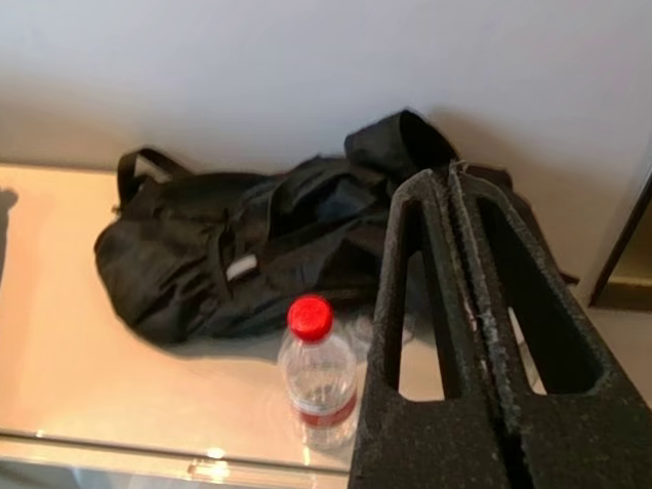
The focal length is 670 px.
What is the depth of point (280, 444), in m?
0.665
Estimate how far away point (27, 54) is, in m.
0.749
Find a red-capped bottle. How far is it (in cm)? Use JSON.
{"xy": [316, 358], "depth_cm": 52.8}
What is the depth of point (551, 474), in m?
0.073
